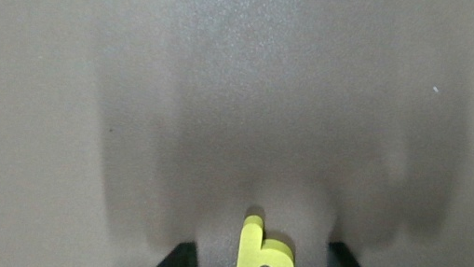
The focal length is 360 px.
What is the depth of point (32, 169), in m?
0.146
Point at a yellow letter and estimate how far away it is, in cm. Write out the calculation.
Pixel: (258, 252)
Endpoints: (237, 258), (293, 265)
Apparent size = sqrt((293 - 237)^2 + (265 - 258)^2) = 56 px
Physical size ≈ 2.2 cm
Distance = focal length * physical size / apparent size = 360 * 2.2 / 56 = 14.1 cm
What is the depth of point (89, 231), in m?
0.149
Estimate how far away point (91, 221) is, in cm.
14.8
